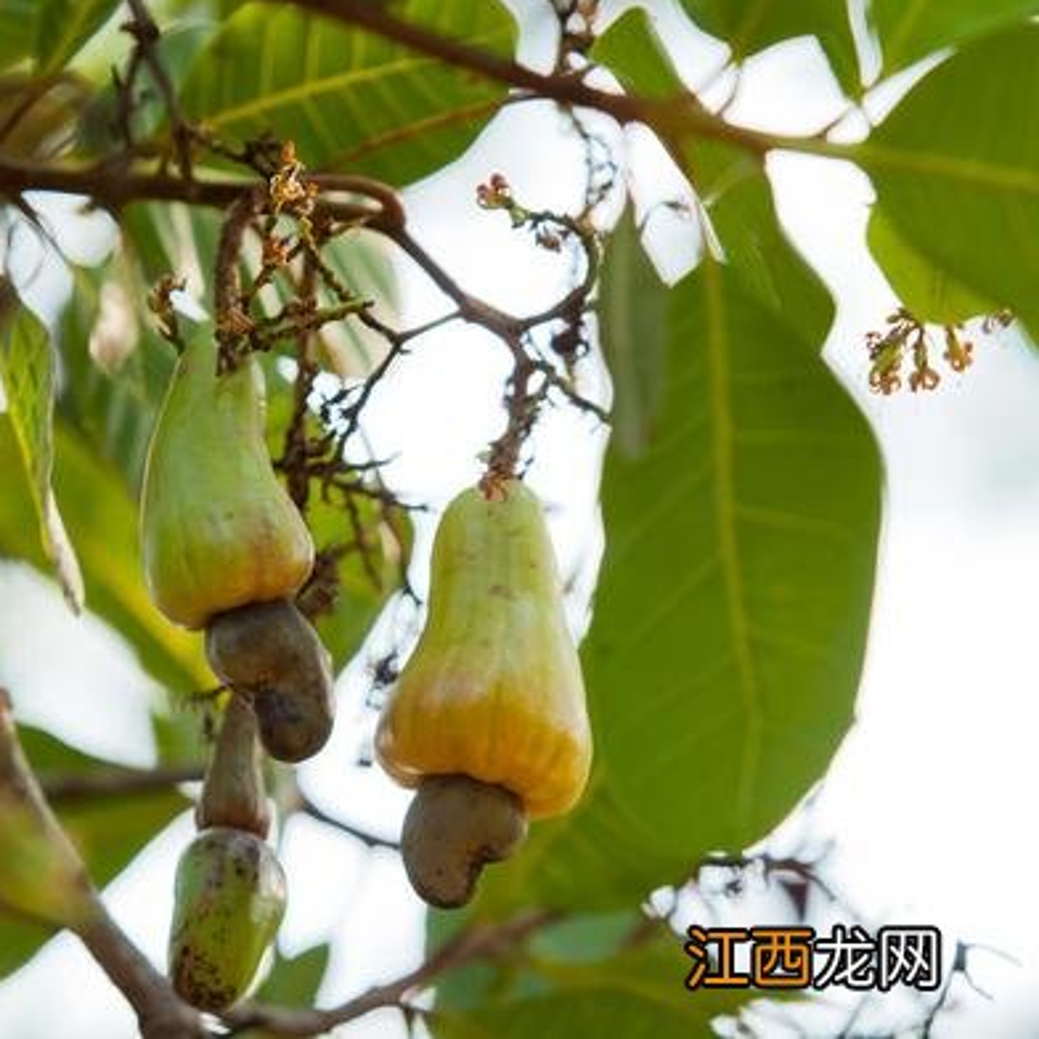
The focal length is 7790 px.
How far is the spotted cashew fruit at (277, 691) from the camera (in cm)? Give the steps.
Opposite edges: (223, 613), (317, 754)
Actual span: about 3.6 cm
Apparent span = sqrt((317 - 223)^2 + (754 - 613)^2) = 169 px
Depth = focal length * actual span / apparent span = 7790 * 3.6 / 169 = 165.9 cm
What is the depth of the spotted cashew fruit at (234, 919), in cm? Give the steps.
Opposite edges: (235, 829), (218, 1012)
Actual span: about 3.9 cm
Apparent span = sqrt((235 - 218)^2 + (1012 - 829)^2) = 184 px
Depth = focal length * actual span / apparent span = 7790 * 3.9 / 184 = 165.1 cm
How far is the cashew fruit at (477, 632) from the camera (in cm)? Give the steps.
Opposite edges: (530, 488), (530, 818)
Actual span: about 7.0 cm
Apparent span = 818 - 488 = 330 px
Depth = focal length * actual span / apparent span = 7790 * 7.0 / 330 = 165.2 cm
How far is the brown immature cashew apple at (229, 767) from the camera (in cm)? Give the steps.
Opposite edges: (239, 696), (216, 828)
Actual span: about 2.9 cm
Apparent span = sqrt((239 - 216)^2 + (828 - 696)^2) = 134 px
Depth = focal length * actual span / apparent span = 7790 * 2.9 / 134 = 168.6 cm
